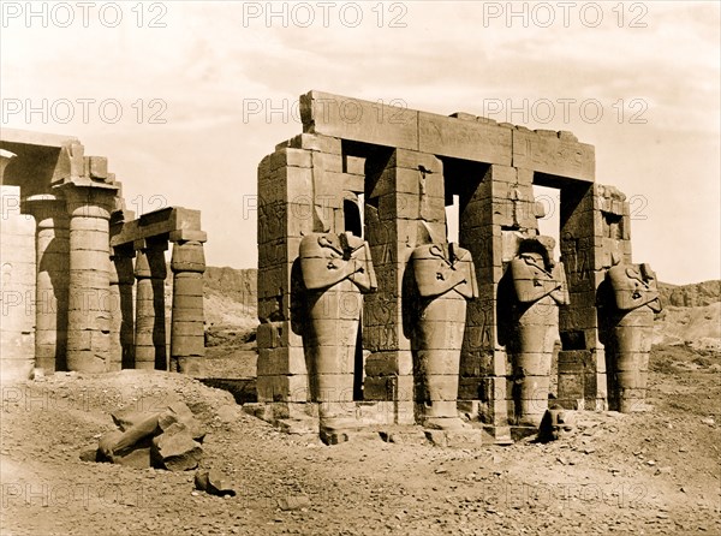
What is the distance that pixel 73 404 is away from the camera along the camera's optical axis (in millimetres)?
15789

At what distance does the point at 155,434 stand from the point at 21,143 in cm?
852

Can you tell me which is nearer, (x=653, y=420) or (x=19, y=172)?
(x=653, y=420)

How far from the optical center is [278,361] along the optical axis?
1532 centimetres

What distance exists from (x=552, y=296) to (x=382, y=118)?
4.32 m

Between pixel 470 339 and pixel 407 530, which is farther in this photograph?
pixel 470 339

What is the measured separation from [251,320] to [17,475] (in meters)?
37.1

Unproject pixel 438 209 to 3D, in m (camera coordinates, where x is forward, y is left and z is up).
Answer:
(17.23, -1.33, 1.00)

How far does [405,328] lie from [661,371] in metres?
15.2

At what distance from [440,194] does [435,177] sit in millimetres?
305

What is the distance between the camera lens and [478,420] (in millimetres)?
17750

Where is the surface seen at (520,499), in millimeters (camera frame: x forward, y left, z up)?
(12281, -1964, -2832)

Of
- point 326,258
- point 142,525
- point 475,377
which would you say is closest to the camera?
point 142,525

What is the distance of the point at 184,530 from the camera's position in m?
10.5

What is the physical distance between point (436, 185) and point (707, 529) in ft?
25.2

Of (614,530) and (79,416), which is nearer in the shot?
(614,530)

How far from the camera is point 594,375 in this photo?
19688mm

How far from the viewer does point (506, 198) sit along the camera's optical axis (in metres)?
18.6

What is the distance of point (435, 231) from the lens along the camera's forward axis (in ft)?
56.0

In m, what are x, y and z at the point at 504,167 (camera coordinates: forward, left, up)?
(18.70, -2.68, 1.87)

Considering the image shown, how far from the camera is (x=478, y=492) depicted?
40.8 ft

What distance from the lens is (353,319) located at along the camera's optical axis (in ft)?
49.6

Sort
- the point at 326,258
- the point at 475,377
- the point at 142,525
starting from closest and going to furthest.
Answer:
1. the point at 142,525
2. the point at 326,258
3. the point at 475,377
